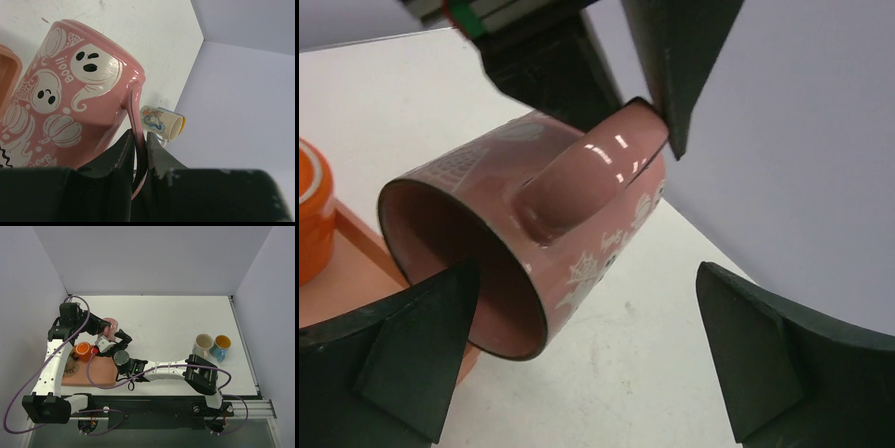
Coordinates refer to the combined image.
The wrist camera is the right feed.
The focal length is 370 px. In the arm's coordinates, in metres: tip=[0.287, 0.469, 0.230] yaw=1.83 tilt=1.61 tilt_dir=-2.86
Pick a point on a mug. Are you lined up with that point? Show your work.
Mug: pixel (531, 224)
Spot straight below the gripper: (587, 269)
Gap right in the picture ~ -0.036 m
Gap up in the picture ~ -0.013 m, ignoring height (the point only appears above the landing spot because of the viewpoint)
Picture right, in the arm's axes = (cos(yaw), sin(yaw)) = (cos(1.83), sin(1.83)) = (-0.256, 0.967)
Picture up, in the arm's axes = (-sin(yaw), cos(yaw)) = (-0.967, -0.256)
Move = gap right * picture right + gap up * picture up = -0.036 * (-0.256, 0.967) + (-0.013) * (-0.967, -0.256) = (0.022, -0.031) m
Goal = tip + move = (0.287, 0.469) + (0.022, -0.031) = (0.309, 0.438) m
Length of the move = sqrt(0.022**2 + (-0.031)**2) = 0.038 m
Lined up (within 0.02 m)? 0.038 >= 0.02, so no
